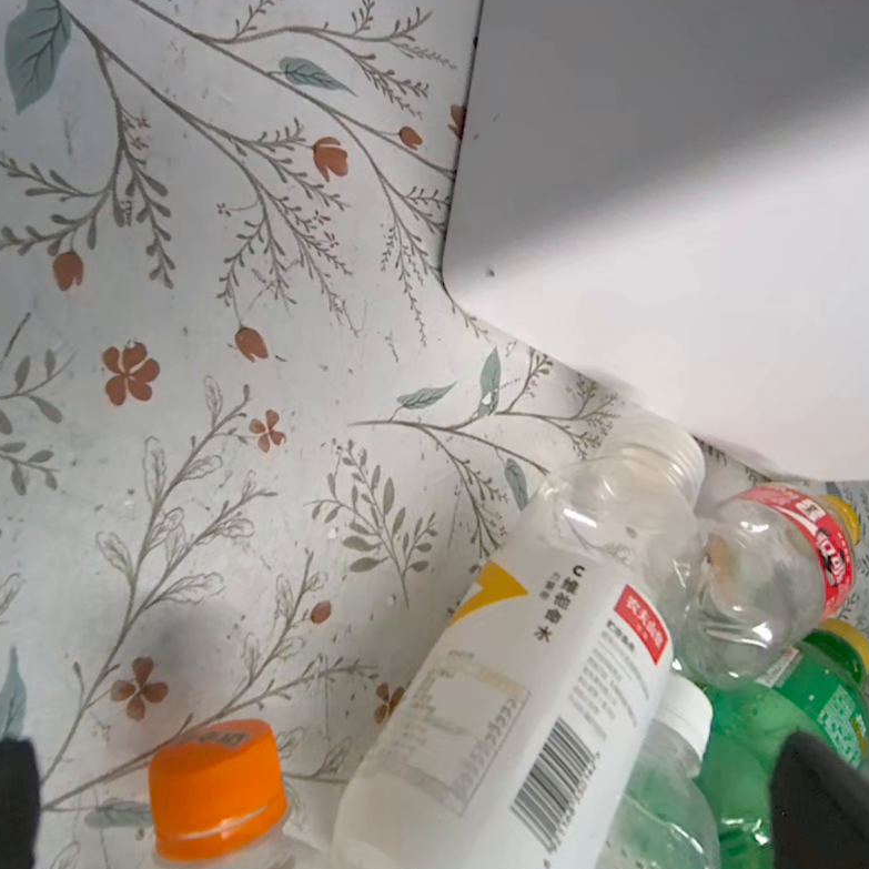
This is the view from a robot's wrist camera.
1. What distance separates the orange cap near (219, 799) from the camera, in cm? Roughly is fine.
17 cm
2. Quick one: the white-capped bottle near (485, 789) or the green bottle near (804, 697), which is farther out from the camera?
The green bottle
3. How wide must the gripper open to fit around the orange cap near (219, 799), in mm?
29 mm
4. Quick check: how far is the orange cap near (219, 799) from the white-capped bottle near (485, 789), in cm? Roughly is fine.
7 cm
